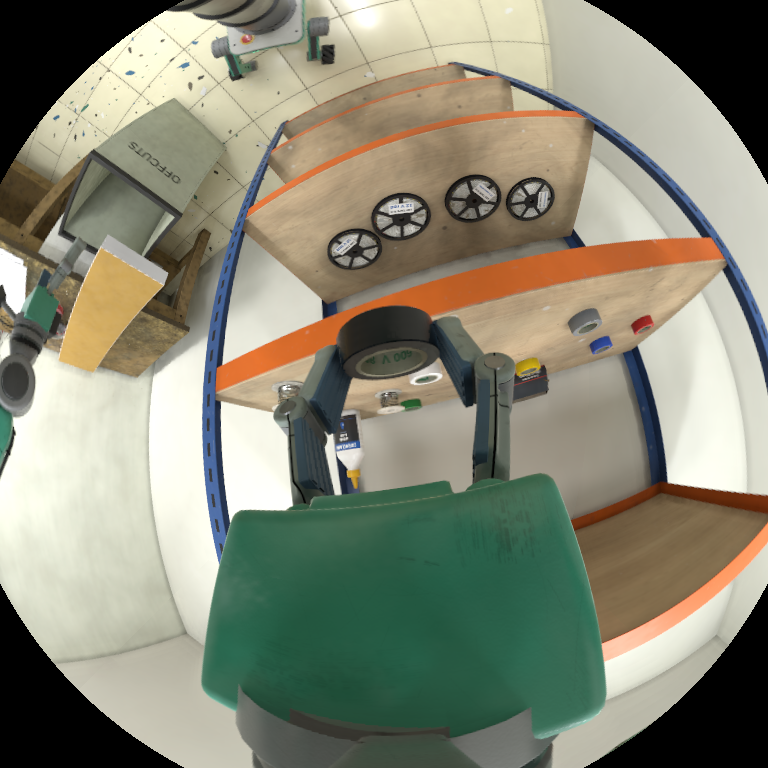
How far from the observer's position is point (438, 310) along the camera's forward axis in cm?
24.3

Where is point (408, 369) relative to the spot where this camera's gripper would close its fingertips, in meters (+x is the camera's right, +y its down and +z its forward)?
(0.010, 0.004, 0.014)

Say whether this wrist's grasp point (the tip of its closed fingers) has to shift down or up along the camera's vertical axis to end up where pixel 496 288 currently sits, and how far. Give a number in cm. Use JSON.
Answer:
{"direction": "up", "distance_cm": 8.2}

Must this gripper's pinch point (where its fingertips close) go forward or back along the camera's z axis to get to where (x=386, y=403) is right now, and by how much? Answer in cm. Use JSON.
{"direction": "forward", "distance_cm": 34.3}

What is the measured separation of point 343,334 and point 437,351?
45mm

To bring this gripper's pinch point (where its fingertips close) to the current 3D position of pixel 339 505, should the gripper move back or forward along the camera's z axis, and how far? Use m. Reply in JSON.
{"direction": "back", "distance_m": 0.075}

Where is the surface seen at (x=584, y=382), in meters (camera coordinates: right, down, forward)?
(0.538, -0.004, 0.556)

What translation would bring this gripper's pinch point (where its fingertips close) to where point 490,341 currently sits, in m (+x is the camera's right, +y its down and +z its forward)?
(0.137, -0.045, 0.196)

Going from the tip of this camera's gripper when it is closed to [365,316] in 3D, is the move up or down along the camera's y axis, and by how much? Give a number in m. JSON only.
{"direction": "up", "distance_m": 0.018}

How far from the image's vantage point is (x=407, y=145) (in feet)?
1.20

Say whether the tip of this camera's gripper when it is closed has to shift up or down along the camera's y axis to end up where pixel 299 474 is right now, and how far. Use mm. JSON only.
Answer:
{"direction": "down", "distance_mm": 39}

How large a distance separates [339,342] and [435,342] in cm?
4.5

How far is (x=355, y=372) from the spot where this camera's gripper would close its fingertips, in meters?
0.02

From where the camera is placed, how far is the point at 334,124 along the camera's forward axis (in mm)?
534

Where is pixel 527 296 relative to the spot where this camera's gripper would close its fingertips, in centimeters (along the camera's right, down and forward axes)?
(13.9, -7.5, 9.6)

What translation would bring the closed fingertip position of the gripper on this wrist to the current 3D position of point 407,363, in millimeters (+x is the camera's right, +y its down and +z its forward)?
(9, 0, 14)

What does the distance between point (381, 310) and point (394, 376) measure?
48 millimetres

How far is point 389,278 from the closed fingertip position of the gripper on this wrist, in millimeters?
745

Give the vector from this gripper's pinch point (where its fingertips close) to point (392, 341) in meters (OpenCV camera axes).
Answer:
(0.000, -0.006, -0.022)

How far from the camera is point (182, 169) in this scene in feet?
1.76
